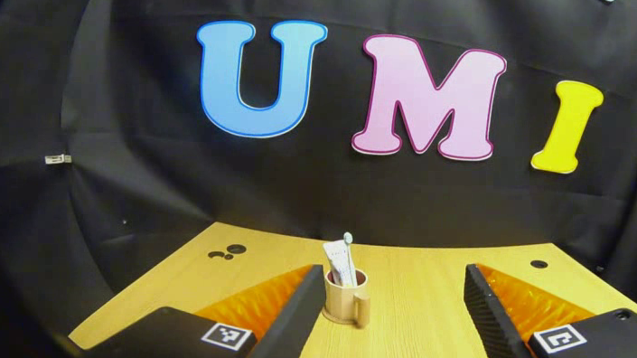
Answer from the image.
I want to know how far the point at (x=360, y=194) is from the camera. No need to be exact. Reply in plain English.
Depth: 0.73 m.
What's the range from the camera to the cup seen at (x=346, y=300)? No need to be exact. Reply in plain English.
The cup seen at (x=346, y=300) sits about 0.47 m away.
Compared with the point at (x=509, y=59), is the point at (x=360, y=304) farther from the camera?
Nope.
